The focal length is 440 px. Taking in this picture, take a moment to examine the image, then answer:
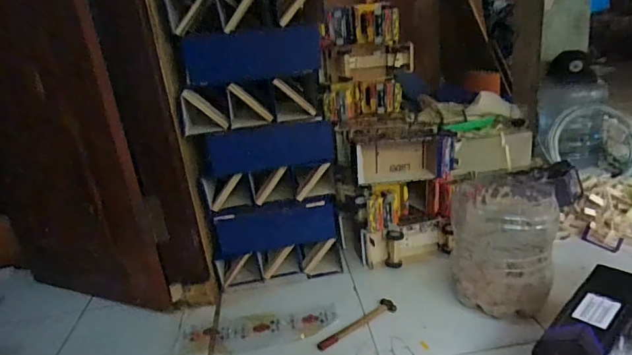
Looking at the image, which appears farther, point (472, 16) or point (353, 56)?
point (472, 16)

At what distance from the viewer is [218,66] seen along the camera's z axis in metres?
1.109

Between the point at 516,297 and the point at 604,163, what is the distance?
104.9 cm

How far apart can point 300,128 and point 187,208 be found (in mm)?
371

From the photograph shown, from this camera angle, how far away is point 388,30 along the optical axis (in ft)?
4.643

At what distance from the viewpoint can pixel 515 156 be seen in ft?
5.937

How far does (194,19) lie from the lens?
1.068 metres

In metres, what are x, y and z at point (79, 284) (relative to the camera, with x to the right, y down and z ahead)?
(-0.720, 0.324, 1.343)

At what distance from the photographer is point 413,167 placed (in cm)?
134.9

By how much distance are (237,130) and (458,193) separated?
1.982 feet

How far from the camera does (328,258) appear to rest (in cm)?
135.4

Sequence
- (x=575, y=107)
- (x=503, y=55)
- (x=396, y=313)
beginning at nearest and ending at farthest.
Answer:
(x=396, y=313) → (x=575, y=107) → (x=503, y=55)

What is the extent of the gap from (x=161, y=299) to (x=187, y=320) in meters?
0.131

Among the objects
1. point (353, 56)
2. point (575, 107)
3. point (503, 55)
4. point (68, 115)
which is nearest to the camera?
point (68, 115)

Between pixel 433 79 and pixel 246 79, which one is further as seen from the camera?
pixel 433 79

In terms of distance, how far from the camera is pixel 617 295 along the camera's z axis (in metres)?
0.856

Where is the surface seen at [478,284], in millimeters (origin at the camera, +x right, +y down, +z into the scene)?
(393, 259, 1066)

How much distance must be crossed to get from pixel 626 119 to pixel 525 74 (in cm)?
44.4

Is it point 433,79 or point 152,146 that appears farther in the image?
point 433,79

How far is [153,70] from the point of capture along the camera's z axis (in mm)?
1022

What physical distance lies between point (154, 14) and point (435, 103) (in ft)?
4.097

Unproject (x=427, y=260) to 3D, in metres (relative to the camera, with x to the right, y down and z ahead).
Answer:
(0.333, 0.248, 1.313)

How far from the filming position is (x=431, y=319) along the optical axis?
1.091 m
